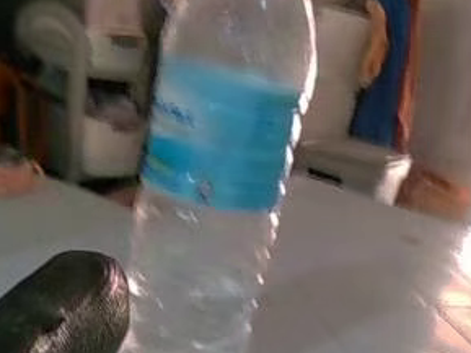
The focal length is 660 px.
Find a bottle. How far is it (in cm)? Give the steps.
Location: (240, 64)
Edges: (152, 131), (291, 153)
Apparent span = √((291 − 152)² + (153 − 131)²) = 141 px
True span ≈ 5.7 cm
Distance from the camera = focal length × true span ÷ apparent span = 660 × 5.7 ÷ 141 = 26.7 cm
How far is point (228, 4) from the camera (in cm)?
25.1
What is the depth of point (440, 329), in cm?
45.5
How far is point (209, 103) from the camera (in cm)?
25.4
